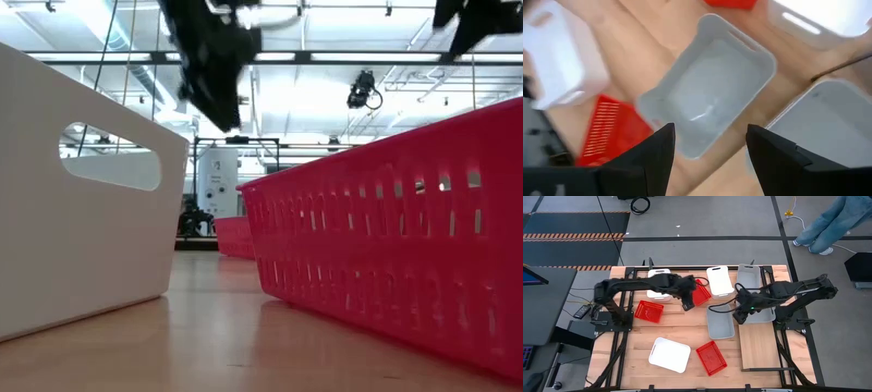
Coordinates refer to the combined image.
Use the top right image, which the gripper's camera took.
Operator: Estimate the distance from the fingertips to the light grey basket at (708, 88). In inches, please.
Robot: Close to 9.3 in.
